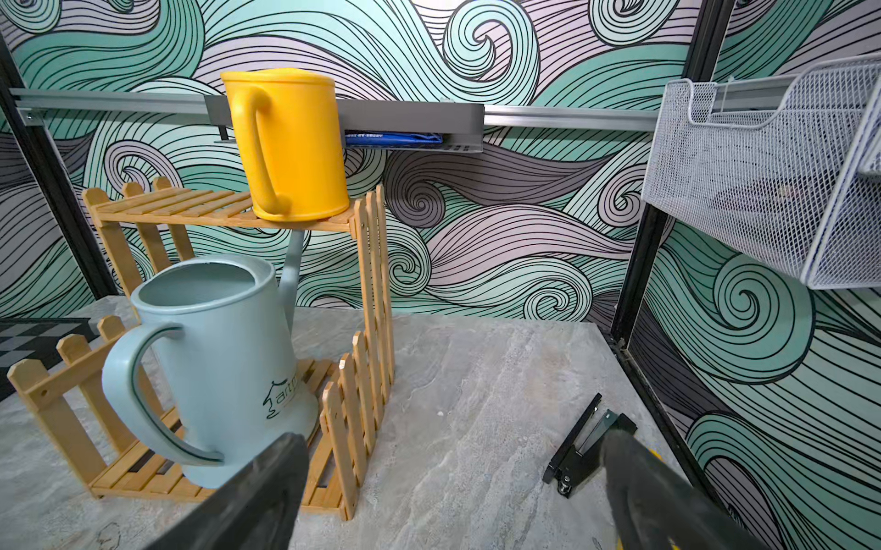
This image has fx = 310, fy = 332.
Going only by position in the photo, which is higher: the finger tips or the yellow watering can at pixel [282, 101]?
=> The yellow watering can at pixel [282, 101].
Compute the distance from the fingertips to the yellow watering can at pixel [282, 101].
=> About 11.2 inches.
